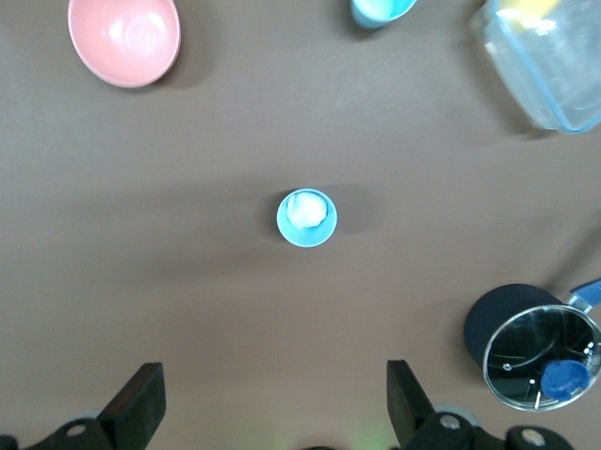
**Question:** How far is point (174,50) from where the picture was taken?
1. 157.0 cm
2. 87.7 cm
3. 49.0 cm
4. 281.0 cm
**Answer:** 3

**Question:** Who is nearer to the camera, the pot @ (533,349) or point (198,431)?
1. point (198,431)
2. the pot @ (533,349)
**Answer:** 2

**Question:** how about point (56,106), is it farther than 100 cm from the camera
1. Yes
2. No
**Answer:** 2

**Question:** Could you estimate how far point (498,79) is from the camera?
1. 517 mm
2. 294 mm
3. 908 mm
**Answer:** 1

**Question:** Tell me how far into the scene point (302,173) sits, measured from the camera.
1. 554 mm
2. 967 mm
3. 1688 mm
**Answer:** 1

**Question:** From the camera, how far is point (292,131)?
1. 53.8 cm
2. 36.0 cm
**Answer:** 1

